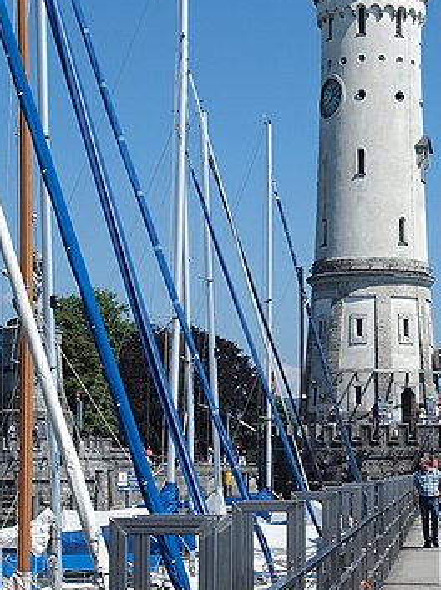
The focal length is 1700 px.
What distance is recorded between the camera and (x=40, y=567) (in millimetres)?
34637

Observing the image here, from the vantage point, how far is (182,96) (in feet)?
156

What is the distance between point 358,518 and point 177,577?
3182mm

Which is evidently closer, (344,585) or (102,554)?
(344,585)

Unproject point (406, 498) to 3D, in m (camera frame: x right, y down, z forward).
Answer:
(4.28, 4.68, 39.11)

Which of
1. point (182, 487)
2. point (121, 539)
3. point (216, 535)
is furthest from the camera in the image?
point (182, 487)

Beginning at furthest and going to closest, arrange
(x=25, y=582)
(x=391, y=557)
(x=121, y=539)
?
(x=391, y=557), (x=25, y=582), (x=121, y=539)

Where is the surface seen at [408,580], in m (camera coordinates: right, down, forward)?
(2.86, 4.35, 25.93)

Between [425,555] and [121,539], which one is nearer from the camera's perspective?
[121,539]

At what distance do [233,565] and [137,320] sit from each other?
62.5 ft

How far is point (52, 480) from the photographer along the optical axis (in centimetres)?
3072

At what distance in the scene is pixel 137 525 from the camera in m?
6.57

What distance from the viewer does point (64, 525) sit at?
3700 cm

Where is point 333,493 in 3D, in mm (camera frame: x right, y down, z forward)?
(1058, 1865, 15969)

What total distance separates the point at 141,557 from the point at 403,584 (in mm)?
19208

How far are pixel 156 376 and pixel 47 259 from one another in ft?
16.9

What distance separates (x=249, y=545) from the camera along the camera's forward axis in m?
9.51

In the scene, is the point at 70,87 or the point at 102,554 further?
the point at 70,87

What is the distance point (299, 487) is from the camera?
192 feet

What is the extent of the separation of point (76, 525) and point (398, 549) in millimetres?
9462

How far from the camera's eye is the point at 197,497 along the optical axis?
27.8m

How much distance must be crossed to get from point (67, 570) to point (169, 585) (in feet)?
50.2

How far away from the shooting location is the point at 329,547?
15.2 meters
